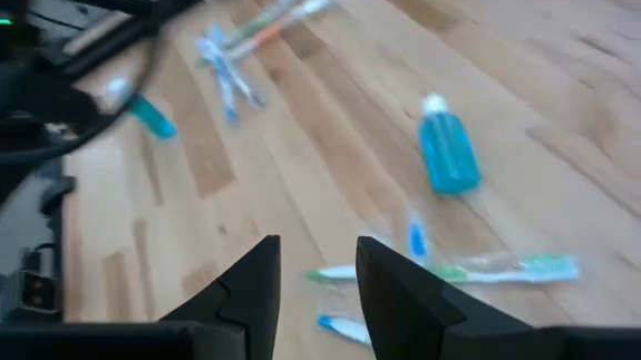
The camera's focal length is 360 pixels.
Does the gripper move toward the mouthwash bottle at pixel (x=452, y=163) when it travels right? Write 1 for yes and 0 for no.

1

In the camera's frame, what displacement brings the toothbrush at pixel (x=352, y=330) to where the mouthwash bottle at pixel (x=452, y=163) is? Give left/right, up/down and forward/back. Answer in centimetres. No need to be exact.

right: 8 cm, up: 13 cm, forward: 2 cm

